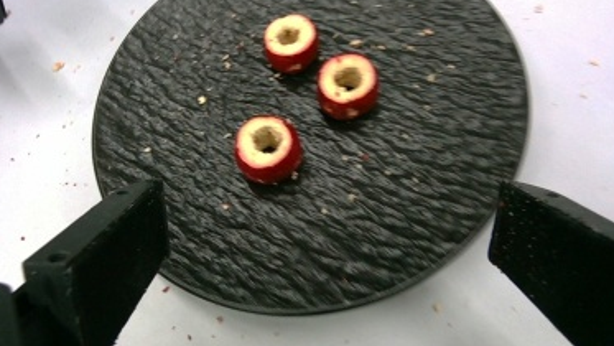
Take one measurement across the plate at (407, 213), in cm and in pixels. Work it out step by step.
True size ≈ 19.9 cm
Edge pixels: (93, 140), (524, 140)
Apparent size = 524 - 93 = 431 px
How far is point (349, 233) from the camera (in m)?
0.149
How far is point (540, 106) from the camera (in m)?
0.175
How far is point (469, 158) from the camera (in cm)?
15.1
